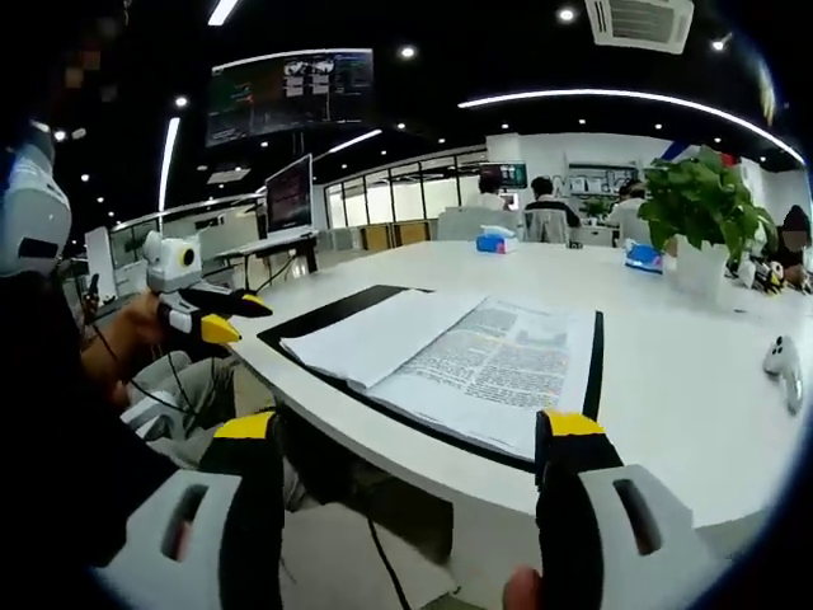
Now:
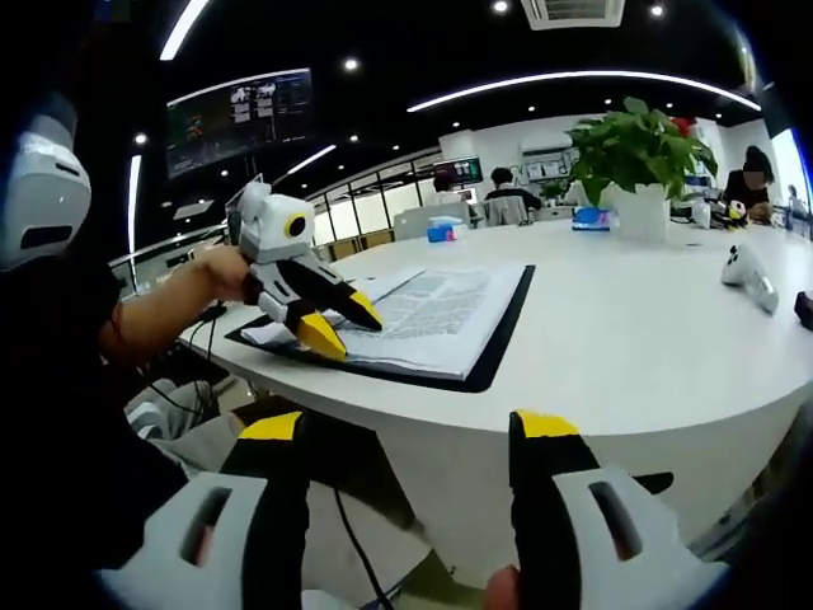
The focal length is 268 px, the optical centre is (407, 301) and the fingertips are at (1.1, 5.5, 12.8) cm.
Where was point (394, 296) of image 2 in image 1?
[466, 330]
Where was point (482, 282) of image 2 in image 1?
[559, 334]
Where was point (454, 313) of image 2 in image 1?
[544, 376]
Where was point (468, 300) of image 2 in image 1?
[552, 358]
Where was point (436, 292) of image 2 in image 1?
[511, 334]
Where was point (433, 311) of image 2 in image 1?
[517, 365]
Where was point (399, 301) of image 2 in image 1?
[474, 338]
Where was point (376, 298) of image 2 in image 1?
[446, 326]
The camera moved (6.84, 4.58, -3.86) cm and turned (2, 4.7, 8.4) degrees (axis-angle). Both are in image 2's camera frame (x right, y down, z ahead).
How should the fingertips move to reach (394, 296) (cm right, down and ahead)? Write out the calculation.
In image 1: (466, 330)
Lens distortion: small
Without the rotation = (466, 330) rotated by (-2, -4.7, -8.4) degrees = (448, 332)
Shift in x = 448 - 394 = 54 px
Pixels from centre = 448 - 407 = 41 px
Depth = (focal length × move right - pixels from centre × move ahead) / shift = (268 × 6.84 - 41 × (-3.86)) / 54 = (1833.12 - (-158.26)) / 54 = 1991.38 / 54 = 36.9 cm
Right of the camera = (x - centre x) × depth / focal length = (394 - 407) × 36.9 / 268 = -1.8 cm
Down from the camera = (y - centre y) × depth / focal length = (296 - 301) × 36.9 / 268 = -0.7 cm
From the fingertips = (right, down, depth) - fingertips = (-1.8, -0.7, 36.9) - (1.1, 5.5, 12.8) = (-2.9, -6.2, 24.1) cm
Would the fingertips close on that exact spot? no
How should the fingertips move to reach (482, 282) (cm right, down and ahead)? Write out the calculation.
In image 1: (559, 334)
Lens distortion: too large to triangulate
Depth ≈ 35.0 cm
Right of the camera ≈ 10.0 cm
Down from the camera ≈ -2.5 cm
From the fingertips = (right, down, depth) - fingertips = (10.0, -2.5, 35.0) - (1.1, 5.5, 12.8) = (8.9, -8.0, 22.2) cm
Would the fingertips close on that exact spot? no
